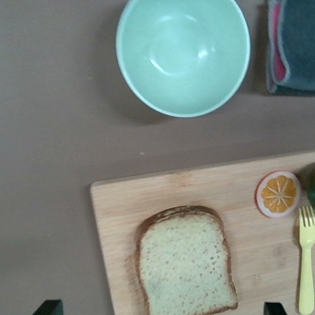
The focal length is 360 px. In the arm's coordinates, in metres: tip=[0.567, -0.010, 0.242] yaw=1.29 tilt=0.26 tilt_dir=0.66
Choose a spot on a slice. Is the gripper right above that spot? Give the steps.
Slice: at (185, 266)
Going straight down, the gripper lands at: (132, 183)
Gap right in the image ≈ 0.055 m
Gap up in the image ≈ -0.101 m
Image right, in the arm's axes = (cos(yaw), sin(yaw)) = (cos(1.29), sin(1.29)) = (0.277, 0.961)
Image up, in the arm's axes = (-sin(yaw), cos(yaw)) = (-0.961, 0.277)
Move = gap right · image right + gap up · image up = 0.055 · (0.277, 0.961) + (-0.101) · (-0.961, 0.277) = (0.112, 0.025) m
New position = tip + move = (0.567, -0.010) + (0.112, 0.025) = (0.679, 0.015) m
Distance to move = √(0.112² + 0.025²) = 0.115 m
Lined up (within 0.02 m)? 0.115 ≥ 0.02, so no
